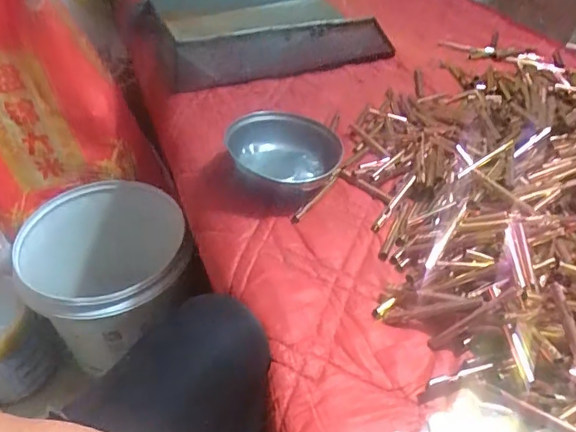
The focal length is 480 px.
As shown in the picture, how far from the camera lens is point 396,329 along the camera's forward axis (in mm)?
446

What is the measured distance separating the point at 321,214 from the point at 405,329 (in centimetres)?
16.8

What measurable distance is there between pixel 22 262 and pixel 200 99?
19.83 inches

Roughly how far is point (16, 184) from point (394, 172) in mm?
697

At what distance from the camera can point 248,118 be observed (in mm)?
614

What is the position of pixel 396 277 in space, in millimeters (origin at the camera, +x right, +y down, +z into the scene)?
(111, 63, 489)

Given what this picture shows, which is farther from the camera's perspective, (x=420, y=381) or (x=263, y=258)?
(x=263, y=258)

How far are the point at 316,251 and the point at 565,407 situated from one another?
0.260 metres

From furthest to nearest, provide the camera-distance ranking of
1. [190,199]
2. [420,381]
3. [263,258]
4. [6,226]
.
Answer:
[6,226] → [190,199] → [263,258] → [420,381]

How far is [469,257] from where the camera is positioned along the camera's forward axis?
47.1cm

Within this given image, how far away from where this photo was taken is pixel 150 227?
0.990 meters

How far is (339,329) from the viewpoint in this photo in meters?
0.447

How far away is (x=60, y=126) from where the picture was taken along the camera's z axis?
856 mm

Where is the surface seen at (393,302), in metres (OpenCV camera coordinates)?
(0.103, 0.084, 0.464)

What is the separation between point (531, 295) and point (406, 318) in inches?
4.30

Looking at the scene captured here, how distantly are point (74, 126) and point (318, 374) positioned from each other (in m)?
0.759

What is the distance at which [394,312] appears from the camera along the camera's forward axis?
45.6cm

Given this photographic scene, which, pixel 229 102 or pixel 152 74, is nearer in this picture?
pixel 229 102

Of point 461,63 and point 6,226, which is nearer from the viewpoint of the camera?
point 461,63

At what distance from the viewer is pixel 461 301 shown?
439 mm

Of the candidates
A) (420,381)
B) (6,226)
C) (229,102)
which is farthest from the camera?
(6,226)

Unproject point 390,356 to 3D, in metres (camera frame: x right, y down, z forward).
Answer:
(0.092, 0.126, 0.426)

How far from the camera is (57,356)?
2.606 feet
